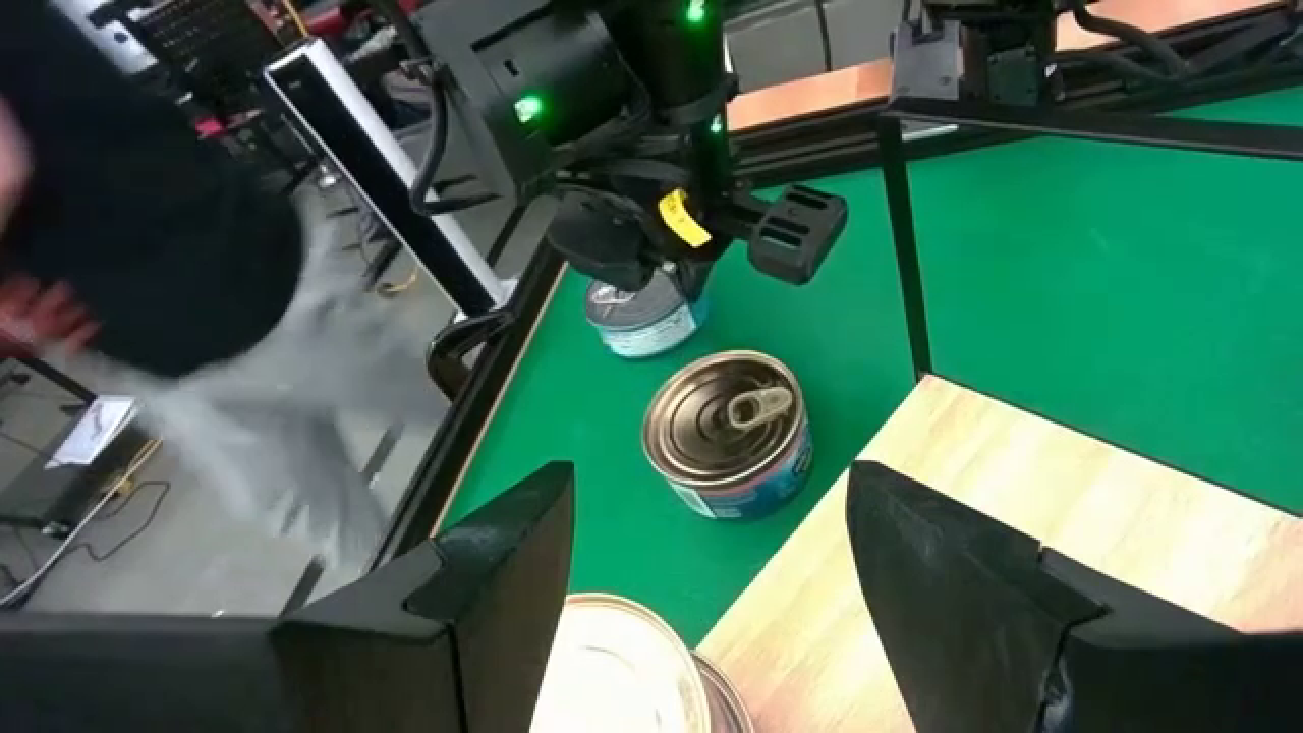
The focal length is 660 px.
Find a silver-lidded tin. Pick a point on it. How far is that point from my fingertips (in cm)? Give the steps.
Where the fingertips would meet: pixel (719, 488), depth ~ 11.0 cm
Silver-lidded tin: pixel (725, 424), depth ~ 32.8 cm
Ahead = object depth - fingertip depth = 32.8 - 11.0 = 21.8 cm
Right of the fingertips ~ 2.4 cm
Down from the fingertips ~ 0.7 cm
Distance = sqrt(ahead**2 + right**2 + down**2) = sqrt(21.8**2 + 2.4**2 + 0.7**2) = 21.9 cm
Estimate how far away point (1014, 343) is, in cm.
34.2
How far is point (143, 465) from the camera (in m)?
2.177
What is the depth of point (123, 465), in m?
2.155
